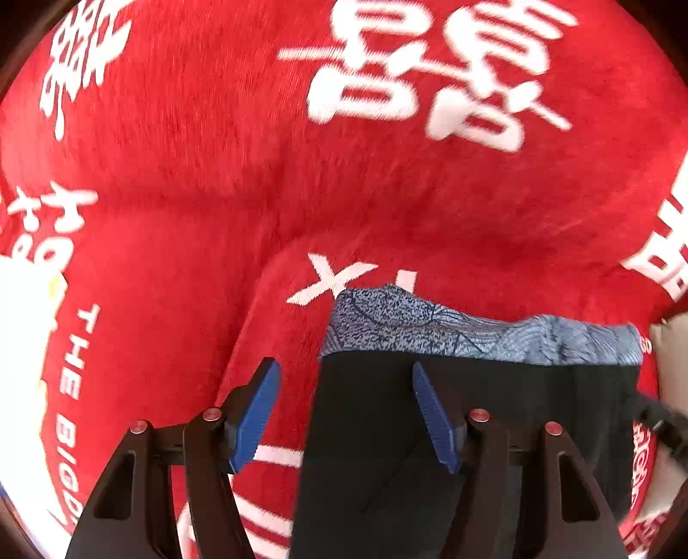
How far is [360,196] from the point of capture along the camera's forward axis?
0.188 metres

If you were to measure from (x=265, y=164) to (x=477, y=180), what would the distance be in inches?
5.94

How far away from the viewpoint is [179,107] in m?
0.131

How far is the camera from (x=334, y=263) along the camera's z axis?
0.228 metres

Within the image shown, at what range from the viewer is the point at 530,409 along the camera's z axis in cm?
11.9

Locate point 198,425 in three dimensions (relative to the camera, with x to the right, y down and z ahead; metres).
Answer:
(-0.047, 0.041, 0.067)

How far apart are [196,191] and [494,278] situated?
28.5cm

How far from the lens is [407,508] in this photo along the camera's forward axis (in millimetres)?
96

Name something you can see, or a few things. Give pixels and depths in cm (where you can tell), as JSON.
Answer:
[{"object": "red cloth", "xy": [258, 193], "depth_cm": 19.8}, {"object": "folded black pants", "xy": [494, 413]}, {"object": "blue patterned waistband", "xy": [473, 331], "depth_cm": 13.4}]

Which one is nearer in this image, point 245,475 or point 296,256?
point 245,475

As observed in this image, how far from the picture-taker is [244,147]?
6.34 inches

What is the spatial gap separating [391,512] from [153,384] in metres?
0.201

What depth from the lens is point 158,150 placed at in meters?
0.158

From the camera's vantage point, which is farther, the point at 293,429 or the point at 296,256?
the point at 296,256

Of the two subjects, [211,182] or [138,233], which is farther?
[138,233]

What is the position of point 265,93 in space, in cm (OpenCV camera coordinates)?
(-5.3, -12.9, 13.0)

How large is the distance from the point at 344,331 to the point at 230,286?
0.132m

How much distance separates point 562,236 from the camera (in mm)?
173
